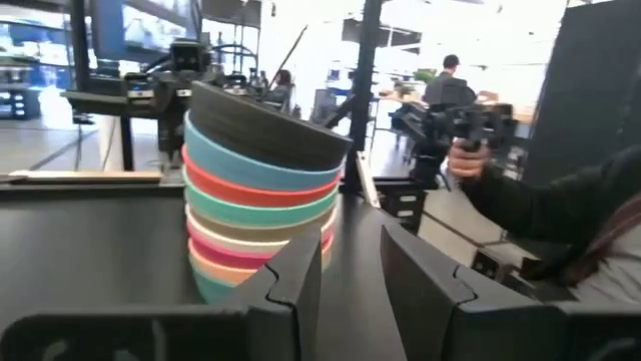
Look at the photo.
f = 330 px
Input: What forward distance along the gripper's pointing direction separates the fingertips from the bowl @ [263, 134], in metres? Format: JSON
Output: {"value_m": 0.148}
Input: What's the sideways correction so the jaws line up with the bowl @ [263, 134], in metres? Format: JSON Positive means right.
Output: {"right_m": -0.056}
